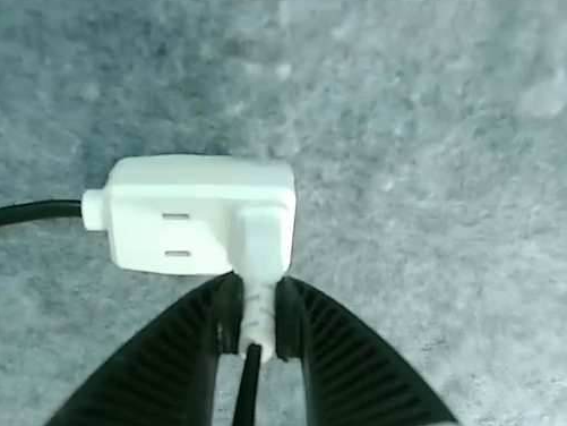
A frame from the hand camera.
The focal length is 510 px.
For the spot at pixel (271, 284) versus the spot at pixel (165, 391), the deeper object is the spot at pixel (271, 284).
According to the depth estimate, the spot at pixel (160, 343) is 100 mm from the camera.
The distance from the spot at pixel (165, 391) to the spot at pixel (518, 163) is 116 mm.
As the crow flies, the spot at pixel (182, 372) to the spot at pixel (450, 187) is 97 mm.
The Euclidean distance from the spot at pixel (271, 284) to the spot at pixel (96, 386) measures 48 mm.
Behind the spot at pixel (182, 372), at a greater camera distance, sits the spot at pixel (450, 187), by 58 mm.
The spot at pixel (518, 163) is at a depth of 149 mm.
